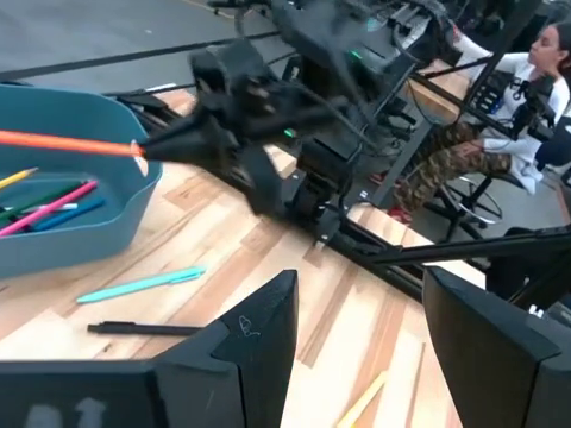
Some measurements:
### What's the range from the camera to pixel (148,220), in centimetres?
The distance between the lens and pixel (148,220) is 53.6 cm.

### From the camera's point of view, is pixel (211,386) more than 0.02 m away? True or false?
True

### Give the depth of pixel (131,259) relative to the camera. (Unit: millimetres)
From the viewpoint of this photo, pixel (131,259) is 481 mm away.

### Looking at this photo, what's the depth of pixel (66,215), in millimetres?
The distance from the camera to pixel (66,215) is 486 mm.

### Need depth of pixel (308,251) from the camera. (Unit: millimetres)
From where the picture was taken, pixel (308,251) is about 604 mm away.

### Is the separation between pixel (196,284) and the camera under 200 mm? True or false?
False

